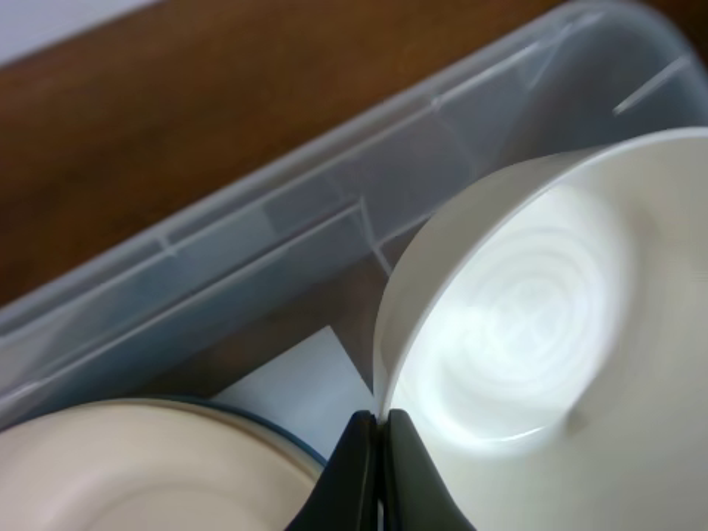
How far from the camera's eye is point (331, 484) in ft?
0.216

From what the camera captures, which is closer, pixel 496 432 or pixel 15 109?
pixel 496 432

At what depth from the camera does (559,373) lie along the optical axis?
0.152 meters

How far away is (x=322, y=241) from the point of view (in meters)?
0.261

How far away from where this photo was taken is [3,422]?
0.185 m

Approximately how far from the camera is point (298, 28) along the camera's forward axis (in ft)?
0.917

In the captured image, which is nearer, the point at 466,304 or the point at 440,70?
the point at 466,304

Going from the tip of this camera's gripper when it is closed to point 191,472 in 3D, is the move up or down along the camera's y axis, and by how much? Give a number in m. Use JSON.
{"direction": "down", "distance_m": 0.056}

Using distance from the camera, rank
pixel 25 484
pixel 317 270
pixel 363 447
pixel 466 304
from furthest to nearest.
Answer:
1. pixel 317 270
2. pixel 25 484
3. pixel 466 304
4. pixel 363 447

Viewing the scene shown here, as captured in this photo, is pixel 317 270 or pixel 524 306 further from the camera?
pixel 317 270

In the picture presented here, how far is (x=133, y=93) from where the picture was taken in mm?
274

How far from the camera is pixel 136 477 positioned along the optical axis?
212mm

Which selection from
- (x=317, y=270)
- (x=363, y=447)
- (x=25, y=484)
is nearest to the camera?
(x=363, y=447)

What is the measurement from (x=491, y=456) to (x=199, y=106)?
23.3cm

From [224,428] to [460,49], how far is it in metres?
0.239

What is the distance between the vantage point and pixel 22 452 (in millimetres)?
184

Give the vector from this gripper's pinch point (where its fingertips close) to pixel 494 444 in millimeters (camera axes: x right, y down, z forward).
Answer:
(41, 25, 58)

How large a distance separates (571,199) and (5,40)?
30.4cm

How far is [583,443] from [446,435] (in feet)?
0.155

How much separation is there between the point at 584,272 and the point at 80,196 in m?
0.253

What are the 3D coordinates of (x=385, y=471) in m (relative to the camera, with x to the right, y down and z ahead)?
(0.005, 0.032, 0.073)

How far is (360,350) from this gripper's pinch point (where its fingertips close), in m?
0.158

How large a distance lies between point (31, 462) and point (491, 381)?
0.575 ft

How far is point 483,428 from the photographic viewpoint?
5.97 inches

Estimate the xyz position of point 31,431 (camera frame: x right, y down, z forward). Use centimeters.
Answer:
(-11.6, 6.0, 17.9)

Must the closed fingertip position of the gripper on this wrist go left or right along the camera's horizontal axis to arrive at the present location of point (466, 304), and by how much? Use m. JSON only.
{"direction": "right", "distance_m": 0.028}

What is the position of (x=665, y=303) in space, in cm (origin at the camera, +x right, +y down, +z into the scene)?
(9.9, 1.2, 14.5)
